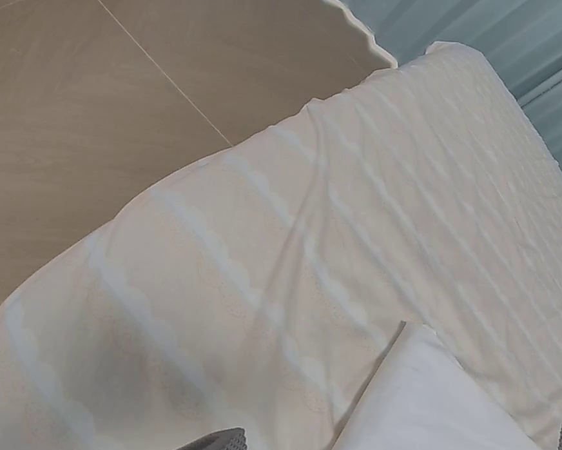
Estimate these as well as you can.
- Does the surface at 489,169 lie farther from the camera than the surface at 403,369?
- Yep.
- What's the camera depth reading for the surface at 343,224?
- 354 mm.
- I want to know how far the surface at 472,214 is from the surface at 539,421.
- 356 mm.
- Distance from the surface at 214,11 to the surface at 343,224?
- 1101 mm.
- What's the camera's distance to the surface at 214,11?
- 1111 mm.
